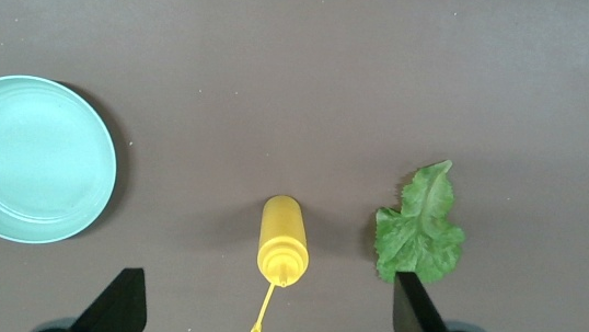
If the yellow squeeze bottle at 283,253 were knocked directly away from the green lettuce leaf, would it slide toward the left or right edge of the picture? Format: JSON
Answer:
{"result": "left"}
To move the green lettuce leaf away from the middle of the image, do I slide it right or left? Format: JSON
Answer:
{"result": "right"}
